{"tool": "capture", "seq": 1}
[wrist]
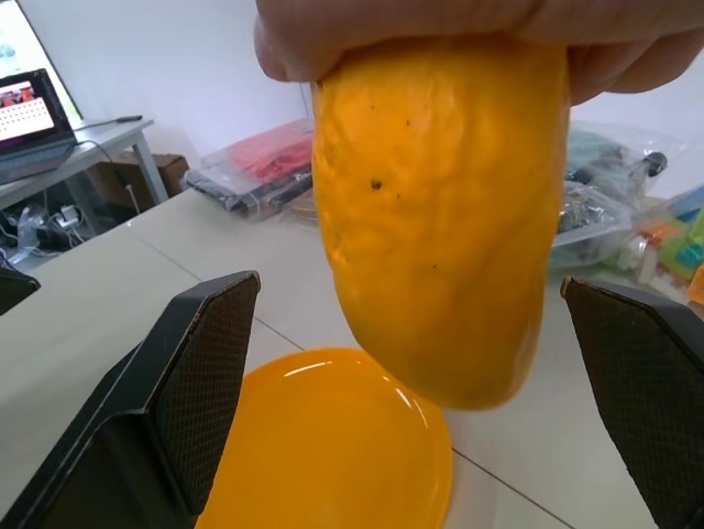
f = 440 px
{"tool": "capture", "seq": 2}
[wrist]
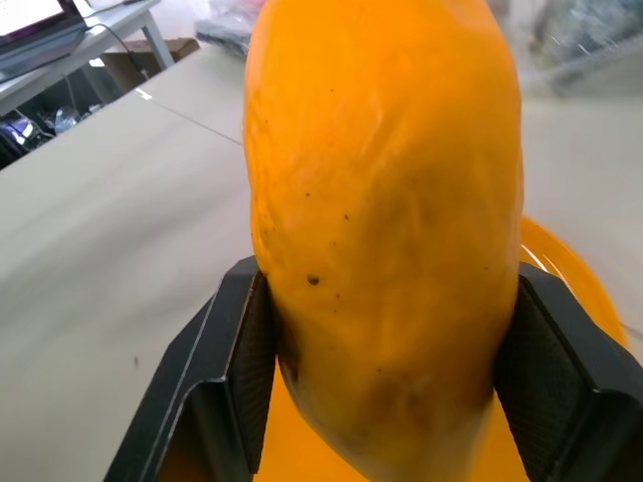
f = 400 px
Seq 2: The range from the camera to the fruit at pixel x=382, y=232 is 5.7 cm.
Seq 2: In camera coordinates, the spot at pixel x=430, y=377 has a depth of 6.3 cm.
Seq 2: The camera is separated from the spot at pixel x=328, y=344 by 6.5 cm.
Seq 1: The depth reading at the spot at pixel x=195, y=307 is 7.5 cm.
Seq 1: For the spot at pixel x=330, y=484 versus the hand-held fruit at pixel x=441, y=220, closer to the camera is the hand-held fruit at pixel x=441, y=220.
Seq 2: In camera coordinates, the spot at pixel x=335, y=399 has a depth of 6.9 cm.
